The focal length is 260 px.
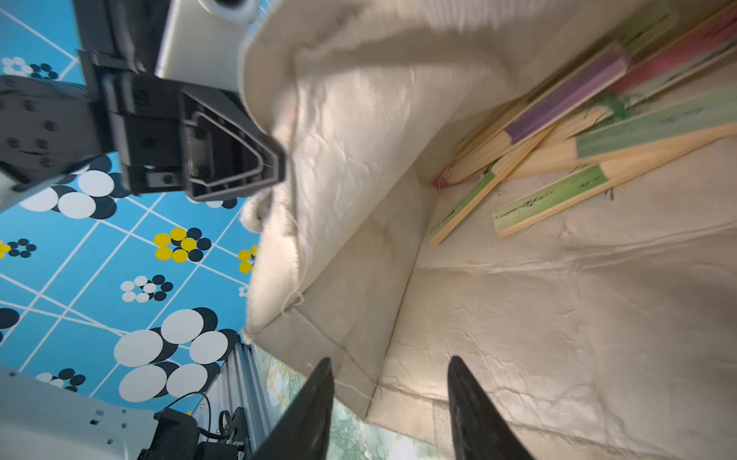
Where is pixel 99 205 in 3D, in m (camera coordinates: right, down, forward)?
(-0.540, -0.036, 0.494)

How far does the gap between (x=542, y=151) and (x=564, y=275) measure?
113mm

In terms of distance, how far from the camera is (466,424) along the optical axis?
7.4 centimetres

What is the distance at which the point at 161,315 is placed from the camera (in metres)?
0.578

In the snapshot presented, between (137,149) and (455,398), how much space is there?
0.639 ft

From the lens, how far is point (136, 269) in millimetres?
539

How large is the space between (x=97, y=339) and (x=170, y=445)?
0.368 m

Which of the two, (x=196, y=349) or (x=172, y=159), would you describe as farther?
(x=196, y=349)

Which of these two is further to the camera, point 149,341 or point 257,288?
point 149,341

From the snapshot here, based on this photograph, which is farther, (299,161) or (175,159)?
(175,159)

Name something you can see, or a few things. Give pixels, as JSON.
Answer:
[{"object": "bag", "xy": [559, 318]}]

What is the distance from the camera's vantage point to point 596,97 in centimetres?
21.7

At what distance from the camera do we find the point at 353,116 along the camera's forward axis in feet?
0.373

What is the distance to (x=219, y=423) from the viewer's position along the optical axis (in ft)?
1.522

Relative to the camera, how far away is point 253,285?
148mm

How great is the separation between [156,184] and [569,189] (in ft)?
1.020

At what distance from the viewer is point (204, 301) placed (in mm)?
613

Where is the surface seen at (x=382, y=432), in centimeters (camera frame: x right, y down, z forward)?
(0.3, 20.4, 27.1)
